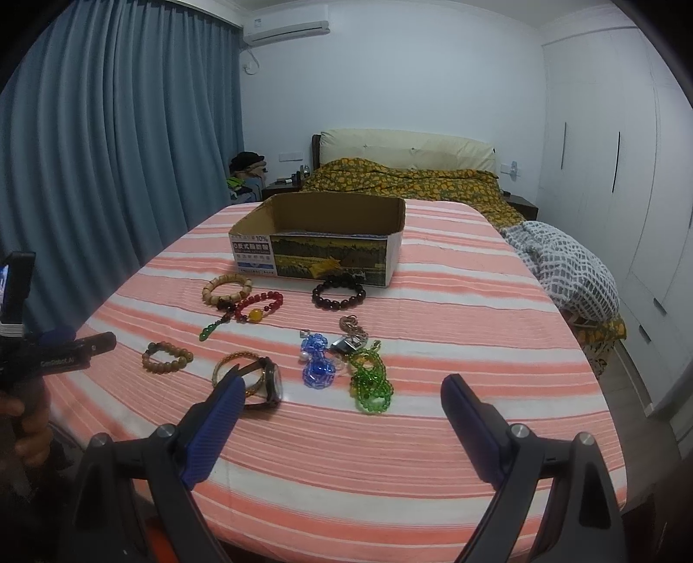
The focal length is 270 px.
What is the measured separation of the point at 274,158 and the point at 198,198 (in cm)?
113.0

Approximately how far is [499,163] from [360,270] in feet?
8.698

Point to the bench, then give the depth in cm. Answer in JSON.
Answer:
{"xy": [433, 511], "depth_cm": 15.4}

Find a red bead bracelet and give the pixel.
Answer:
(260, 305)

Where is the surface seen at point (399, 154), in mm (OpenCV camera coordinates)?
(526, -1292, 2084)

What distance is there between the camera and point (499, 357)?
28.1 cm

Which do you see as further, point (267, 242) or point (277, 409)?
point (267, 242)

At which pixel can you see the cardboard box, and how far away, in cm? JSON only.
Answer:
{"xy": [318, 243], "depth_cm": 39.2}

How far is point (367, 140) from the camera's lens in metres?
2.087

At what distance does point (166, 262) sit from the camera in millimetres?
535

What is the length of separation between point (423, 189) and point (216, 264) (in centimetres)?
191.1

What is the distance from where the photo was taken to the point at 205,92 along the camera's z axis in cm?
141.7

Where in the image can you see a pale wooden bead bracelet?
(228,288)

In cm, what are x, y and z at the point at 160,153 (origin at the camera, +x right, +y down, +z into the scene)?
(-119.7, -96.3, 125.8)

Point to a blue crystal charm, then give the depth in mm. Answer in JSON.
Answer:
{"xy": [316, 366], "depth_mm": 287}

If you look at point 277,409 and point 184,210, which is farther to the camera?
point 184,210

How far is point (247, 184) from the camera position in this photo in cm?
225.6

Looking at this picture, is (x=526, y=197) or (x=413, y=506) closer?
(x=413, y=506)

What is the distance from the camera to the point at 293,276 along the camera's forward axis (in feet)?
1.456

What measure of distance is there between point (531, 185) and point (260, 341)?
121.02 inches

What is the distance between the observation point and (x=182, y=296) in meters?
0.416

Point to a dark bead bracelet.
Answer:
(339, 293)

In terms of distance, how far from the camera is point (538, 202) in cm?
214.2
